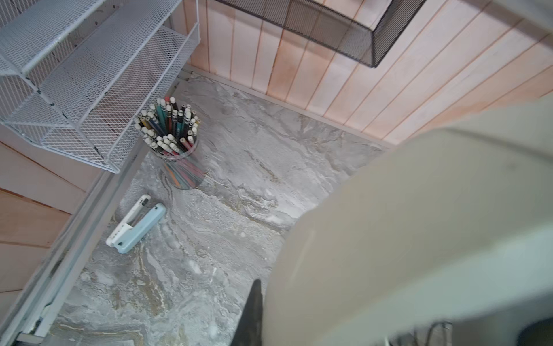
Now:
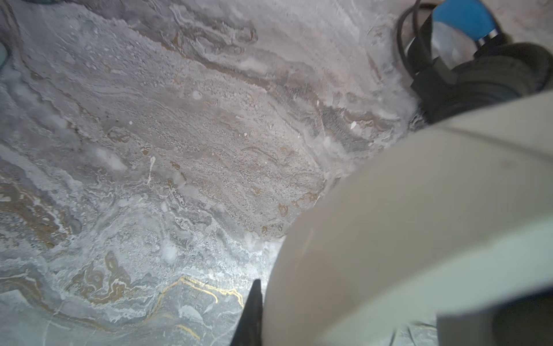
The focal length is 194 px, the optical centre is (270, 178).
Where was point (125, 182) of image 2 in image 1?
[198, 281]
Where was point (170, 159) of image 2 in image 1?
[224, 270]
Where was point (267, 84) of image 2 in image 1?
[280, 230]
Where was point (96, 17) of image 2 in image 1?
[204, 195]
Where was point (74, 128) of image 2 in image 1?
[182, 248]
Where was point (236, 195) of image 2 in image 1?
hidden
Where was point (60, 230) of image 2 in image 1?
[162, 306]
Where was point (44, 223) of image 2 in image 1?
[155, 300]
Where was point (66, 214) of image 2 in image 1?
[167, 296]
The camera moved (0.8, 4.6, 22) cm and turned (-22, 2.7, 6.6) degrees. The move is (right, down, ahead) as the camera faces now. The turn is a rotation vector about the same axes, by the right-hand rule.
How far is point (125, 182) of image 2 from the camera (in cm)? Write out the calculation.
Same point in image 1: (198, 281)
Lens distortion: small, but non-square pixels can throw off triangulation
Depth by eye: about 20.9 cm
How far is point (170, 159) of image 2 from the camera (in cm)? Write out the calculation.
Same point in image 1: (224, 270)
Lens distortion: small, but non-square pixels can throw off triangulation
Depth by eye: about 22.2 cm
